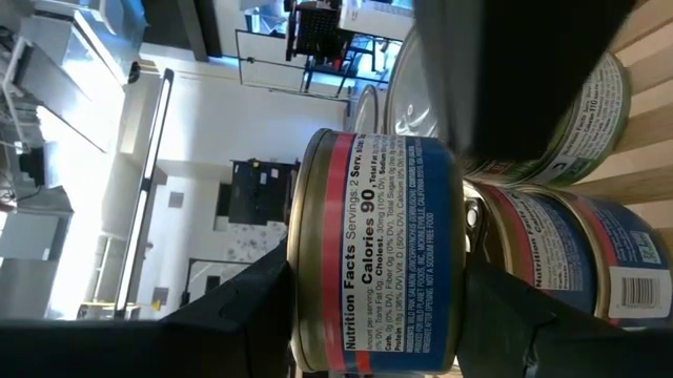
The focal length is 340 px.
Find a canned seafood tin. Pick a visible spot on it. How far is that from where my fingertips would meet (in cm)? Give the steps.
Where the fingertips would meet: at (371, 252), depth ≈ 11.0 cm
Canned seafood tin: at (376, 239), depth ≈ 8.2 cm
Ahead = object depth − fingertip depth = 8.2 − 11.0 = -2.8 cm
Right of the fingertips ≈ -0.1 cm
Down from the fingertips ≈ -0.8 cm
Distance = √(ahead² + right² + down²) = √((-2.8)² + (-0.1)² + (-0.8)²) = 2.9 cm
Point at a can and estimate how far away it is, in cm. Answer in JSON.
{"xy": [634, 272], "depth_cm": 12.6}
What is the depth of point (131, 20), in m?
3.325
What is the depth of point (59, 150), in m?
2.539
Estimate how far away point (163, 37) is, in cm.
378.1
